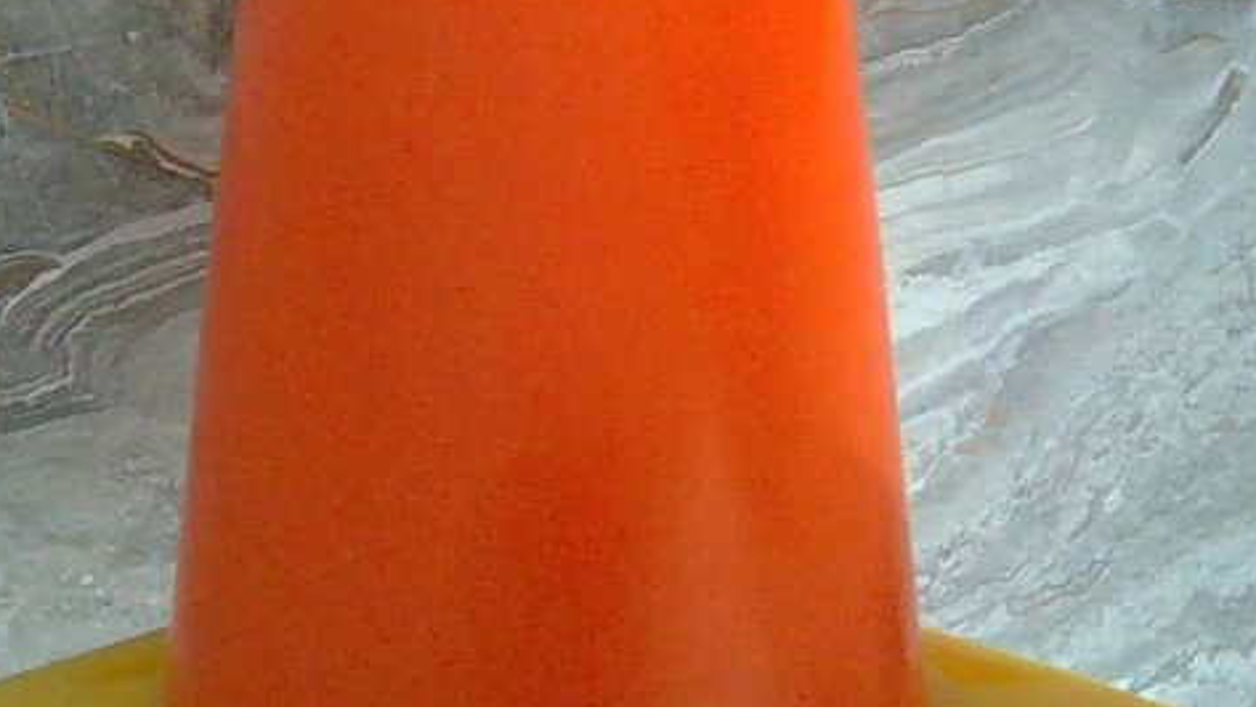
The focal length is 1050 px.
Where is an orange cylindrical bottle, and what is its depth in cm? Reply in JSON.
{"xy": [550, 639], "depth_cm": 5.4}
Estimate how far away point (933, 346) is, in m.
0.185
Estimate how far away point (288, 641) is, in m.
0.056
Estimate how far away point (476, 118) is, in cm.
6.2
